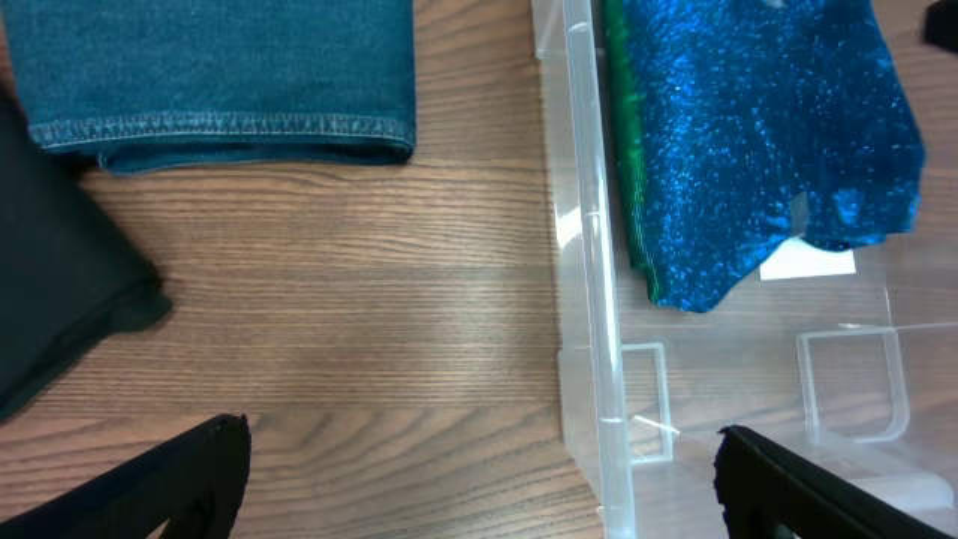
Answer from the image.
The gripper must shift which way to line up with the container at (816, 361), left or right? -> Right.
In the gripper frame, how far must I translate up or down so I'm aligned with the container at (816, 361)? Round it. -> Down: 0.13 m.
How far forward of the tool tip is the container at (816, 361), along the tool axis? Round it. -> About 0.20 m.
